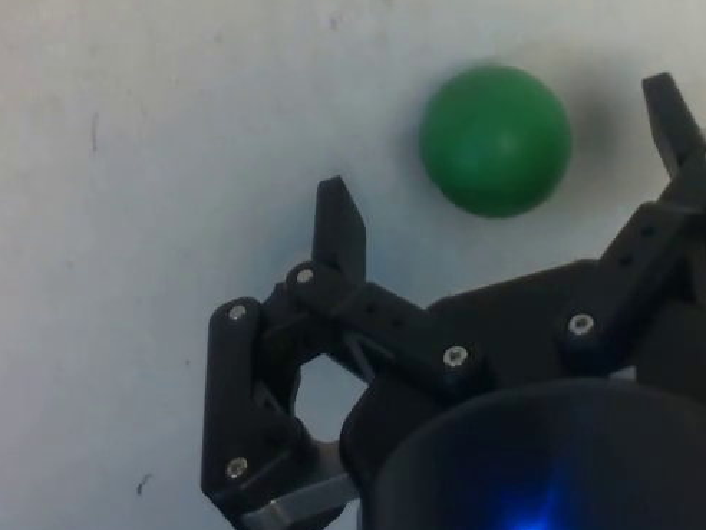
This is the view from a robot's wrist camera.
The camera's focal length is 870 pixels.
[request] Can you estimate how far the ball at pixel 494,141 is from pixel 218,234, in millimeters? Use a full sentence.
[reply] Going straight from pixel 218,234 to the ball at pixel 494,141 covers 110 millimetres.
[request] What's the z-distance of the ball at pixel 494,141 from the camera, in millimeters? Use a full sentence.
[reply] The ball at pixel 494,141 appears at a camera distance of 237 millimetres.
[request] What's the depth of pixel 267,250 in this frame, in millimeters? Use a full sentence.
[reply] Pixel 267,250 sits 308 millimetres from the camera.
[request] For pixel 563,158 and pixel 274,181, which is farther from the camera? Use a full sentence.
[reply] From the camera's viewpoint, the farther of pixel 563,158 and pixel 274,181 is pixel 274,181.
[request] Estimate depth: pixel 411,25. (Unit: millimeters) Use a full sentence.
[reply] Seen from the camera, pixel 411,25 lies at a depth of 256 millimetres.
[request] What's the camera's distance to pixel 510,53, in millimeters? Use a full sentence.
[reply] From the viewpoint of this photo, pixel 510,53 is 261 millimetres away.
